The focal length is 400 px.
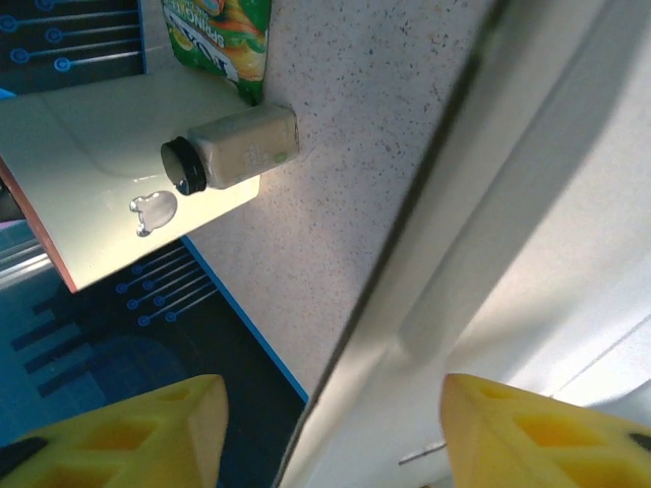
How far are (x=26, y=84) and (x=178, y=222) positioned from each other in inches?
11.25

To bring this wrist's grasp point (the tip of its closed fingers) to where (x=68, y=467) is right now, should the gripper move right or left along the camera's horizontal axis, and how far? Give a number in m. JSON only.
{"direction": "left", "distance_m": 0.040}

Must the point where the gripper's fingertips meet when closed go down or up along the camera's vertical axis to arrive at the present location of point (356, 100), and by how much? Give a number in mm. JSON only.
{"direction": "up", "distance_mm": 138}

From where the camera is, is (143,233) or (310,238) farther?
(310,238)

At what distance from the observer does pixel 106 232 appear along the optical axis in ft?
1.046

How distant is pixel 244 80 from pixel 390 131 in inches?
5.74

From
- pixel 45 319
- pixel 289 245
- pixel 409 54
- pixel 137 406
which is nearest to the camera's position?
pixel 137 406

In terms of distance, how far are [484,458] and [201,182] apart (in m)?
0.270

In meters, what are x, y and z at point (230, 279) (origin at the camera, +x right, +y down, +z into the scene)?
(-0.156, 0.050, 0.642)

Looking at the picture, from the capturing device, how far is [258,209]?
1.508 feet

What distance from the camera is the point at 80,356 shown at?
619 millimetres

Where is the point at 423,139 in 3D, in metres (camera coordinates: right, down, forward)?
(0.061, -0.069, 0.252)

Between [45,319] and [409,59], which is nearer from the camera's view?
[409,59]

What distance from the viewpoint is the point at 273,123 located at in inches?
12.55

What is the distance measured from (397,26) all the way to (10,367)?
0.693m

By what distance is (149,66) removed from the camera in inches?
19.84

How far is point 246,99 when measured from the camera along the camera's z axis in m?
0.358

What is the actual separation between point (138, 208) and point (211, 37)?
152 millimetres

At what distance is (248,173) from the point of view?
12.58 inches

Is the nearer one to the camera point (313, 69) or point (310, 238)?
point (313, 69)

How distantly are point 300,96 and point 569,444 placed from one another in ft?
0.987

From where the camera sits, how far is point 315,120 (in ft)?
1.045

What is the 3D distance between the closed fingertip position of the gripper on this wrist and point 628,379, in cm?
21.8

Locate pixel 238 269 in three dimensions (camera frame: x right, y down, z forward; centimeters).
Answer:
(-13.2, 3.3, 59.6)

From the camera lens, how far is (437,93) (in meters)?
0.231

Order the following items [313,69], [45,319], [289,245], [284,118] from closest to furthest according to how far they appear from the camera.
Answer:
1. [313,69]
2. [284,118]
3. [289,245]
4. [45,319]

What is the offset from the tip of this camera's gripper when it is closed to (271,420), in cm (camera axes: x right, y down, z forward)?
(-9.4, 25.2, 56.6)
